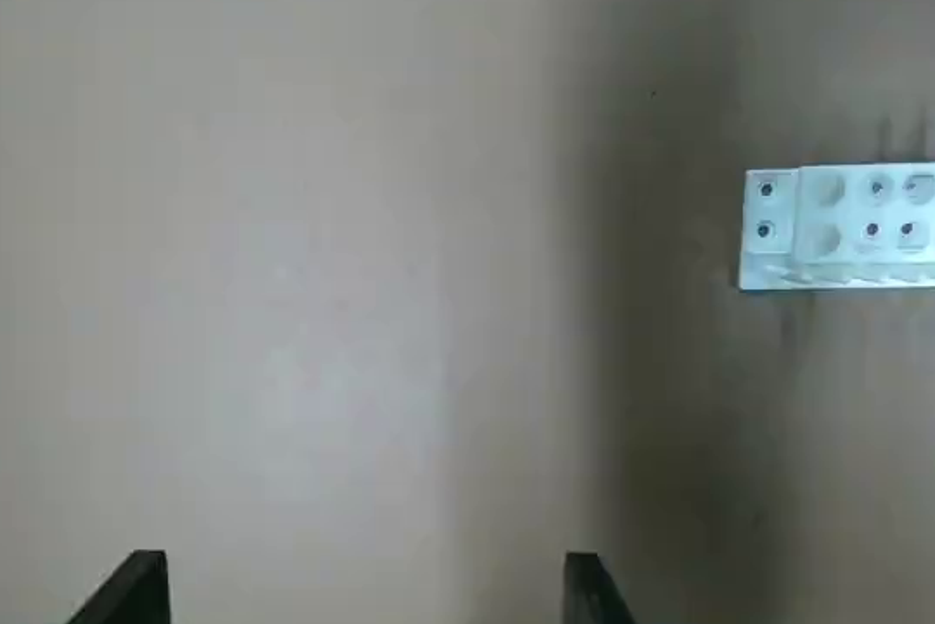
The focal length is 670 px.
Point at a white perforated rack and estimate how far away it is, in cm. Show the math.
Location: (847, 226)
Endpoints: (847, 165), (849, 286)
Size in pixels = sqrt((849 - 847)^2 + (286 - 165)^2) = 121 px
Actual size ≈ 9.8 cm
Distance = focal length * actual size / size in pixels = 670 * 9.8 / 121 = 54.3 cm
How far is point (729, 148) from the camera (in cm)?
55.4
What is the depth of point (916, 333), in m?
0.575
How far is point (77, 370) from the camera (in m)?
0.636
